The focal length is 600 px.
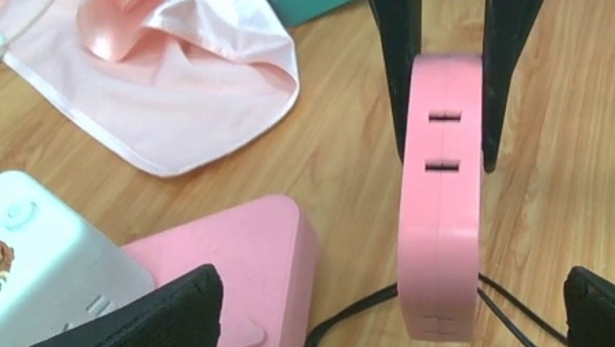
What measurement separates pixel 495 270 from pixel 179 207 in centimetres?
18.1

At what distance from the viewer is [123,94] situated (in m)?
0.424

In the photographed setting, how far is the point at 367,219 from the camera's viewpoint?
1.079 feet

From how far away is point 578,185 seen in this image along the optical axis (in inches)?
12.76

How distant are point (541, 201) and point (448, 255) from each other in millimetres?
230

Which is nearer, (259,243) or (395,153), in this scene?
(259,243)

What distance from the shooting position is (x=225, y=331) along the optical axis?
249mm

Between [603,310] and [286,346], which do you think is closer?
[603,310]

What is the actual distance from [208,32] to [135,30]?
5.2 centimetres

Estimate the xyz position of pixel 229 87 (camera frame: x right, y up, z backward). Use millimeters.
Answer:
(-51, 58, -418)

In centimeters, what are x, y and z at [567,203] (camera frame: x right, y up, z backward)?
(14.5, -1.6, -31.7)

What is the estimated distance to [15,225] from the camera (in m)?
0.230

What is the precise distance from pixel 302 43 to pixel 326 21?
0.032 m

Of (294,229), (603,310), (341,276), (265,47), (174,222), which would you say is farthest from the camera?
(265,47)

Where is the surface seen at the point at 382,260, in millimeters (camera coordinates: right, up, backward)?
(40, -46, -309)

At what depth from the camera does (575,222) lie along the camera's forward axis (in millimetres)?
307

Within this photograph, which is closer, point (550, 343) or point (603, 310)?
point (603, 310)

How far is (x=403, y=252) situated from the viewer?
11.7 cm

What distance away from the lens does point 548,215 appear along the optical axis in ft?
1.026

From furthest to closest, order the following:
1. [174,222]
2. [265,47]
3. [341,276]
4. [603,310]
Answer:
1. [265,47]
2. [174,222]
3. [341,276]
4. [603,310]

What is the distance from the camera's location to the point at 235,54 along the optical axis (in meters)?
0.438

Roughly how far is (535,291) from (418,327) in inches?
7.00

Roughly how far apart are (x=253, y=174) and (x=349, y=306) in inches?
4.41
